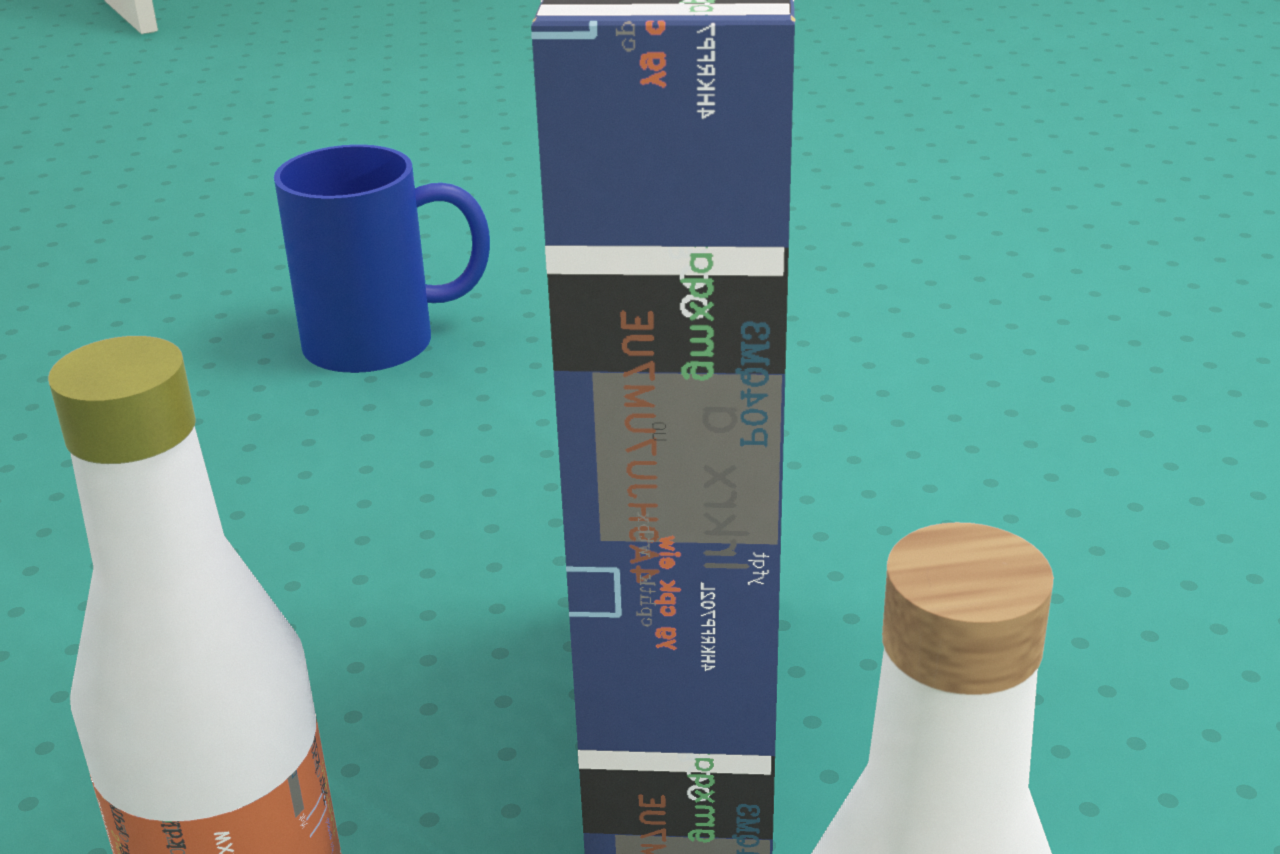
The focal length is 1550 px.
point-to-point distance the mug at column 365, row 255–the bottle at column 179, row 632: 43.0 cm.
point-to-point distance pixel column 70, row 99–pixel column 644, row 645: 92.5 cm.
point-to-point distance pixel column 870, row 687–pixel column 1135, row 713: 9.9 cm.
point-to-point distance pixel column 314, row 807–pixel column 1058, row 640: 32.4 cm.
